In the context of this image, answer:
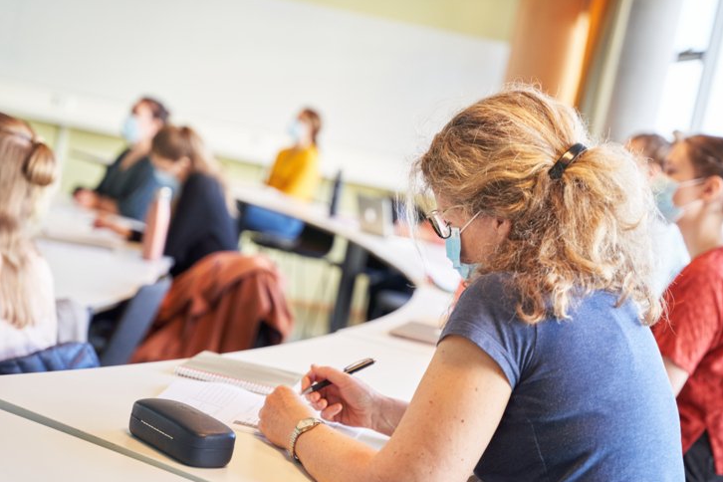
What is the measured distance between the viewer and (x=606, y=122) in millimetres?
5972

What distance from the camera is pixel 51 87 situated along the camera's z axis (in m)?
7.66

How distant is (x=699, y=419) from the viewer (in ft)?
7.09

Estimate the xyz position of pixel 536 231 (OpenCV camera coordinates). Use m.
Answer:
(0.26, -0.01, 1.34)

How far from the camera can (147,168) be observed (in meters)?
5.48

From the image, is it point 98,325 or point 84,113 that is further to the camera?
point 84,113

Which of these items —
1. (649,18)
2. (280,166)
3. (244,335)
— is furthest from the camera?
(280,166)

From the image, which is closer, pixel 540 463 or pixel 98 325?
pixel 540 463

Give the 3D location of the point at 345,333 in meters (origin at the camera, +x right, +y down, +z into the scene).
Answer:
(-0.05, 0.26, 2.53)

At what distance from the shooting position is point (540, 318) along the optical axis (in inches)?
49.3

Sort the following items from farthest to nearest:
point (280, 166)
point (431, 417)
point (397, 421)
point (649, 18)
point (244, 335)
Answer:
point (280, 166) > point (649, 18) > point (244, 335) > point (397, 421) > point (431, 417)

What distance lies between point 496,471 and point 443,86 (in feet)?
21.2

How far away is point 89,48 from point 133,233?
3.94m

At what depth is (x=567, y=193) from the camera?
1328mm

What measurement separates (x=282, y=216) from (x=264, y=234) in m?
0.19

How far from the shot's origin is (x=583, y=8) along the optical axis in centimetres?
691

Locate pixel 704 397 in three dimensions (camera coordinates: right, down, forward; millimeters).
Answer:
(840, 384, 2163)

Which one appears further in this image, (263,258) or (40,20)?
(40,20)

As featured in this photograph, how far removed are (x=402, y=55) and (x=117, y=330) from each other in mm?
5324

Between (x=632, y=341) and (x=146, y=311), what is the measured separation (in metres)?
1.78

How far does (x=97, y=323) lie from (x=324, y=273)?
4465mm

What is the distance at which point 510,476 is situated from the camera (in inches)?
51.8

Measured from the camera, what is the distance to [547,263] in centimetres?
131
